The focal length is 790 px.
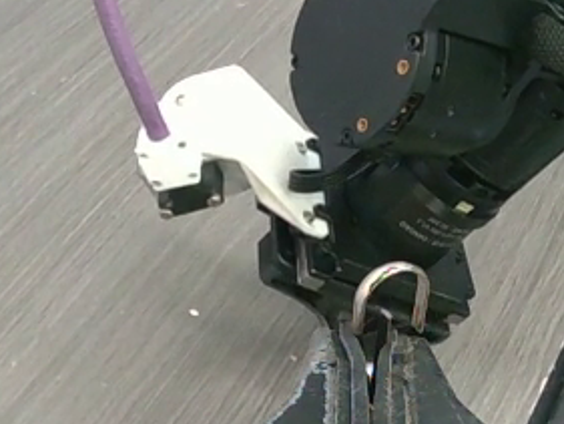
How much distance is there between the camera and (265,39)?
59.1cm

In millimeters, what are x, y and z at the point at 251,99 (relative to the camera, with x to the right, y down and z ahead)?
(-11, -44, 316)

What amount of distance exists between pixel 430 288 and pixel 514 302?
140 millimetres

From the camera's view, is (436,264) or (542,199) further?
(542,199)

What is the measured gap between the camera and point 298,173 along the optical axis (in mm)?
305

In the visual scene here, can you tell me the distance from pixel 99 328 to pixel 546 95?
0.919 ft

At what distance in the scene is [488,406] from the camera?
409 millimetres

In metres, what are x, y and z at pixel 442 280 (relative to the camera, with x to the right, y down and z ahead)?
(0.070, 0.030, 0.337)

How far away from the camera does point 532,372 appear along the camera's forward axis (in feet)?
1.378

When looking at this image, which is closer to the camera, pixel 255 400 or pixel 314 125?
pixel 314 125

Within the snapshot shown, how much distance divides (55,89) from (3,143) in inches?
2.14

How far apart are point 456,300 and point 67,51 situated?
360 millimetres

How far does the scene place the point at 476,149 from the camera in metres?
0.280

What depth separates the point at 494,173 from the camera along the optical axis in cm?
28.7

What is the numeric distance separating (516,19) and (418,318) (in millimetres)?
155

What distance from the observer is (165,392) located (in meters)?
0.417

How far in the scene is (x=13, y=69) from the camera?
0.566 metres

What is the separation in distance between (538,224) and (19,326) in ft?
1.016

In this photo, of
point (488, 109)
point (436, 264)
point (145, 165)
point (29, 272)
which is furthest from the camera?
point (29, 272)

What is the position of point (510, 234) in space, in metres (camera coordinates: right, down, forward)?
(0.143, 0.014, 0.479)

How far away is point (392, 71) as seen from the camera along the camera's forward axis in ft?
0.731

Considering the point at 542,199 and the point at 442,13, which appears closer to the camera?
the point at 442,13

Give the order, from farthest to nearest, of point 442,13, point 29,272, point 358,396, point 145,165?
1. point 29,272
2. point 145,165
3. point 442,13
4. point 358,396
